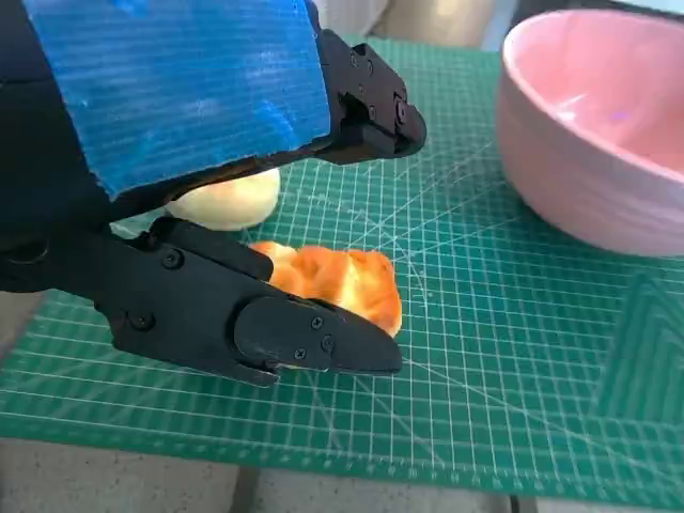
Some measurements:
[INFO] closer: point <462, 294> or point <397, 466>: point <397, 466>
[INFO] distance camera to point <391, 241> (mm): 271
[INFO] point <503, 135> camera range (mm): 252
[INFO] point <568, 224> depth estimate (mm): 247
